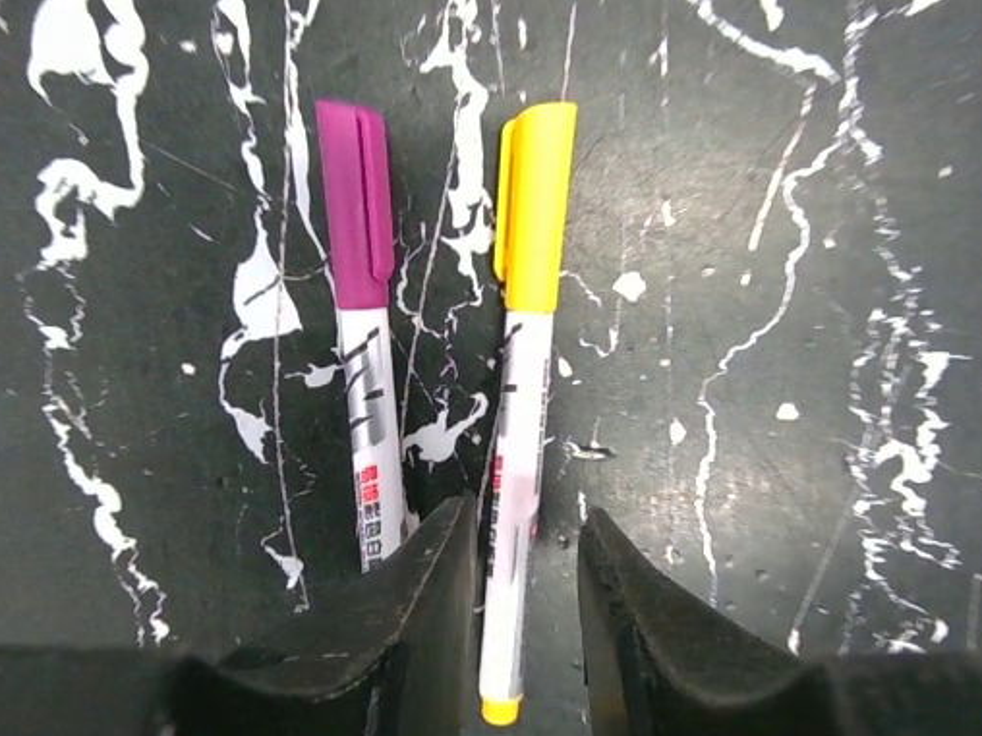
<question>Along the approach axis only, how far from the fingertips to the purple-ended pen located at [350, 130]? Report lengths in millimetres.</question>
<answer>56 mm</answer>
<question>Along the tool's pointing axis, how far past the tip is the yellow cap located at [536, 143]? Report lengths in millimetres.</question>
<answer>56 mm</answer>
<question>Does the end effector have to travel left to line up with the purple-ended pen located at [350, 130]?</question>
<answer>Yes</answer>
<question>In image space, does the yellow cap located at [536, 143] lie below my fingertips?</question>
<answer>No</answer>
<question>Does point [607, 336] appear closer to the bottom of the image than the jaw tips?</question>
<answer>No</answer>
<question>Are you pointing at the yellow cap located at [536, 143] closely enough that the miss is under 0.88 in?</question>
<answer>No</answer>
